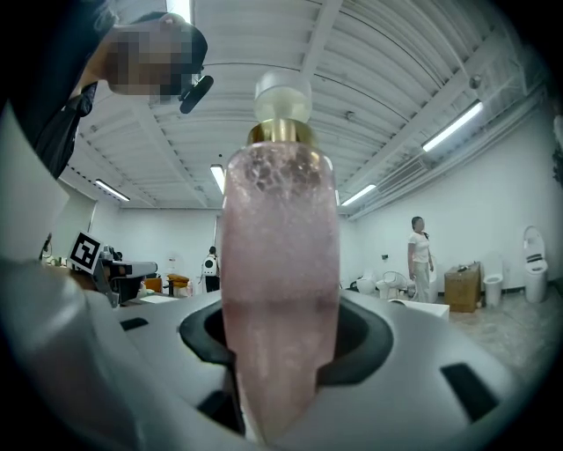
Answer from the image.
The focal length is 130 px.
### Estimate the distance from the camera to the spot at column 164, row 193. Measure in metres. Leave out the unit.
3.00

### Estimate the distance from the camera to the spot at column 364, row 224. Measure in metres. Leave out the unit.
4.27

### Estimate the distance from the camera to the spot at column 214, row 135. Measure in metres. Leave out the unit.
1.60

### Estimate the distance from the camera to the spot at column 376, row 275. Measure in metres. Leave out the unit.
3.66

